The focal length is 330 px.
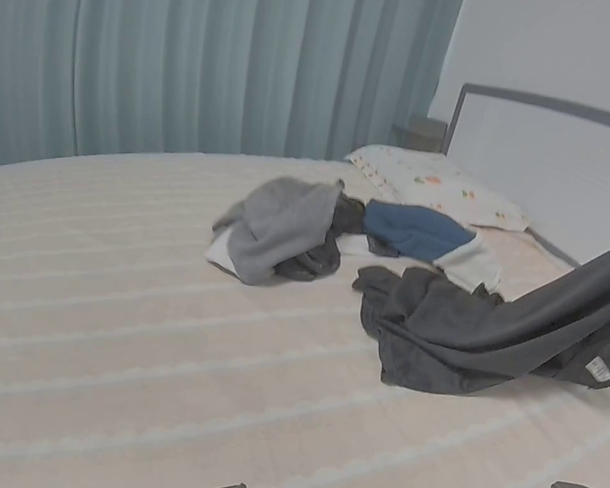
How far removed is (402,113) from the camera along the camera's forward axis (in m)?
1.743

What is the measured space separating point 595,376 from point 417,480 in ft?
0.837

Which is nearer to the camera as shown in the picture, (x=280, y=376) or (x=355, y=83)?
(x=280, y=376)

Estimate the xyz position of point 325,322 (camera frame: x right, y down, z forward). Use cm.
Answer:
(2.6, 10.3, 42.9)

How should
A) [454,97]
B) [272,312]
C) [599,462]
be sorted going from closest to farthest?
[599,462] → [272,312] → [454,97]

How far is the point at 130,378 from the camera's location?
32.1 cm

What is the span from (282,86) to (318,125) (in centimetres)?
25.4

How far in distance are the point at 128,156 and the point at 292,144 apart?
29.61 inches

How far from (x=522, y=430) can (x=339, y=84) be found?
164.8cm

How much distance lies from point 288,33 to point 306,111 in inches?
14.34

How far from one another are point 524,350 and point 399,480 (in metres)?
0.185

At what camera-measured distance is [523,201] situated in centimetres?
94.3

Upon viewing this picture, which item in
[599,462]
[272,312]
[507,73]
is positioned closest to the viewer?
[599,462]

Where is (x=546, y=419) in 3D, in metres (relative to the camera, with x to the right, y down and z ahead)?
(0.281, 0.199, 0.277)

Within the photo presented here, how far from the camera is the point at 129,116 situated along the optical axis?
147.5cm

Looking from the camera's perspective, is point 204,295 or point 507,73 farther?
point 507,73

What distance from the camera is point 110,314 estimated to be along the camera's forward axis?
0.411m

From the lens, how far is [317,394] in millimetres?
319

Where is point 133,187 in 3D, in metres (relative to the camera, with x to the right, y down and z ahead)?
(-0.452, -0.160, 0.875)

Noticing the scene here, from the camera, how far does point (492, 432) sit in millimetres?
267

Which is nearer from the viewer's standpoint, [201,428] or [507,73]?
[201,428]

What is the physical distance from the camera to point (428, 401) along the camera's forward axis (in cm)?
31.0

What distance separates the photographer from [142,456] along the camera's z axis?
24.3 centimetres
